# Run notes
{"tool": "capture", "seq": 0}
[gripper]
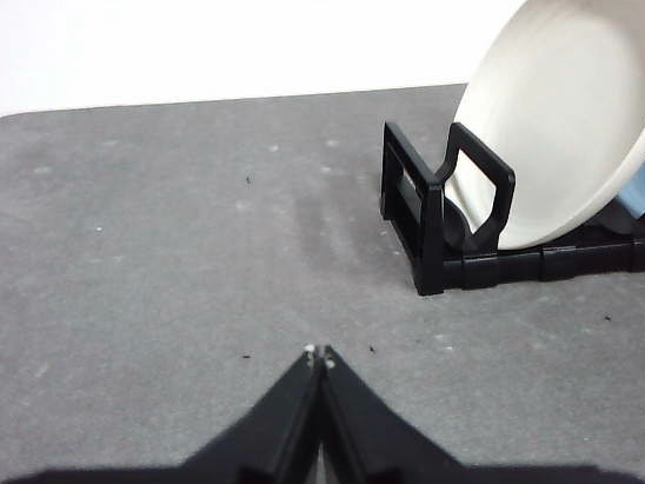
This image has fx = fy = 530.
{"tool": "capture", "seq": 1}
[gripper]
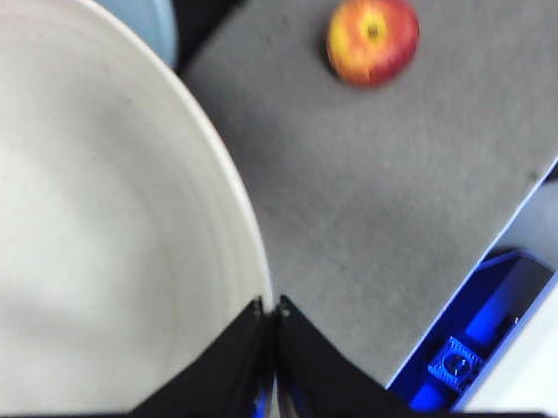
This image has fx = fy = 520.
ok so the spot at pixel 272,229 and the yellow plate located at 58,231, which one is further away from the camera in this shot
the spot at pixel 272,229
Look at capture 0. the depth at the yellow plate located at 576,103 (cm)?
36.0 cm
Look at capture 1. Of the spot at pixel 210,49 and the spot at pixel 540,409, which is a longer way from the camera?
the spot at pixel 210,49
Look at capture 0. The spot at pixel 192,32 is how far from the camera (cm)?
70.3 cm
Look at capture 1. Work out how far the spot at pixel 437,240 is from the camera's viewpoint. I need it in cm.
40.6 cm
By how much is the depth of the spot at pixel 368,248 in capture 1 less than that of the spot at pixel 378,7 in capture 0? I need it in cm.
30.0 cm
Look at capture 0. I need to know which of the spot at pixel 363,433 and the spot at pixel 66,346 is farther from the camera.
the spot at pixel 66,346
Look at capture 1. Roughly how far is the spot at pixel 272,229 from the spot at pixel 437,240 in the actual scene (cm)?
13.1 cm
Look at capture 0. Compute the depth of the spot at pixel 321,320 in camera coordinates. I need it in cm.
32.6 cm
